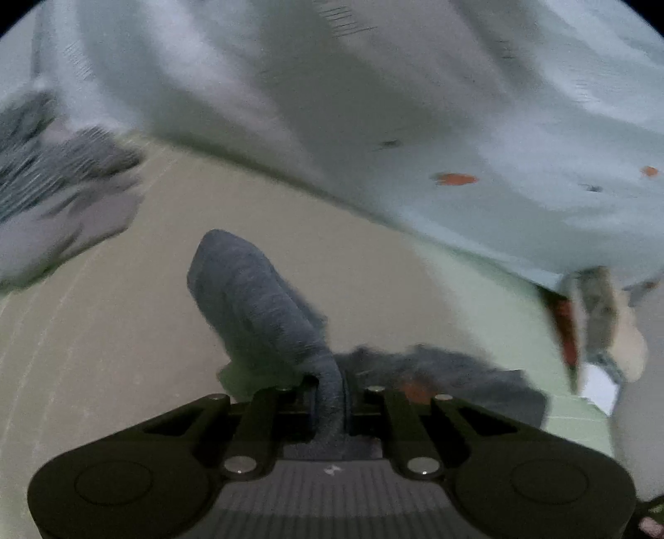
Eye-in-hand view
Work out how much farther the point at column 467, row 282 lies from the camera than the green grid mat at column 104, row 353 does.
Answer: 13.0 inches.
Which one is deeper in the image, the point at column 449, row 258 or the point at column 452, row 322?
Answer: The point at column 449, row 258.
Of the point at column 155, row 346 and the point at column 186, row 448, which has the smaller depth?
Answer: The point at column 186, row 448.
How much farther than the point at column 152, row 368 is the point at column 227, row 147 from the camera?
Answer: 8.6 inches.
